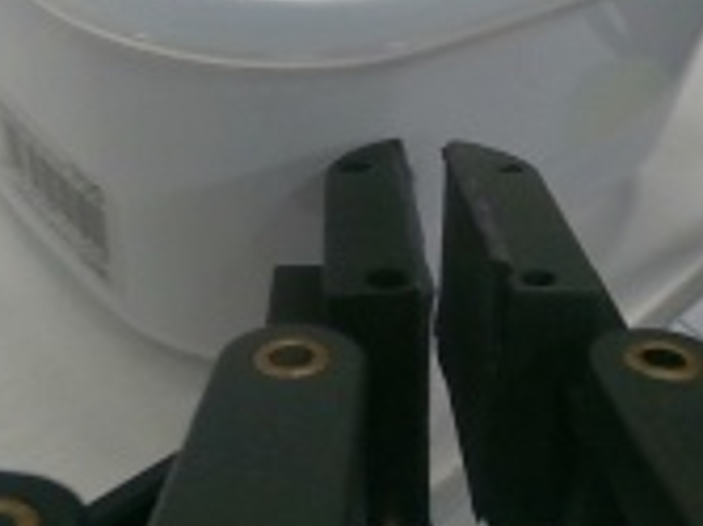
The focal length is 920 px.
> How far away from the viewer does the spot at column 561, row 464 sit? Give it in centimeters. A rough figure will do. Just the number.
9
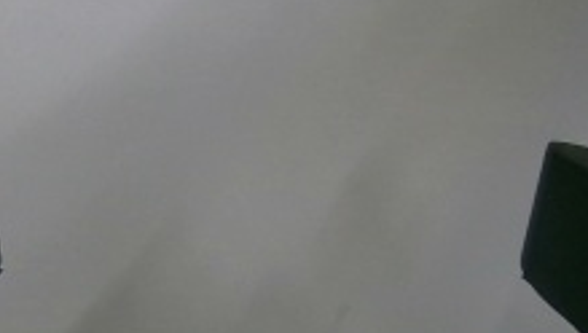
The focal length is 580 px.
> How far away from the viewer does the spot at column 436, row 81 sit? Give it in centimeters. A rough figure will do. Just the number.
17
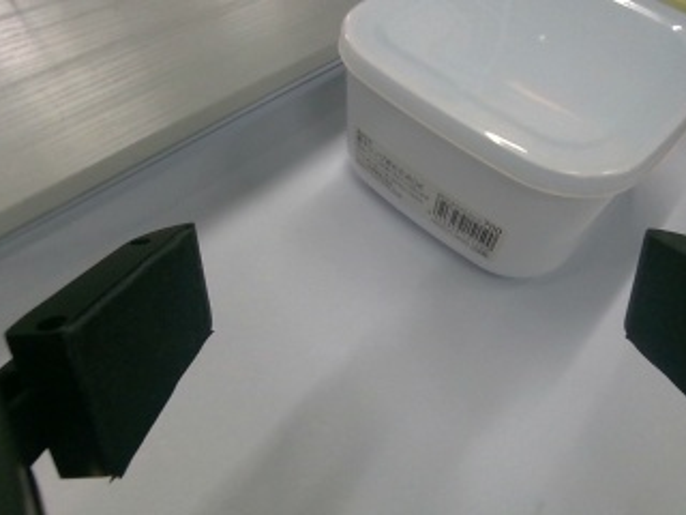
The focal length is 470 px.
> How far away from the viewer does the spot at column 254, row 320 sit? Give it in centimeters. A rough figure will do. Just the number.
17
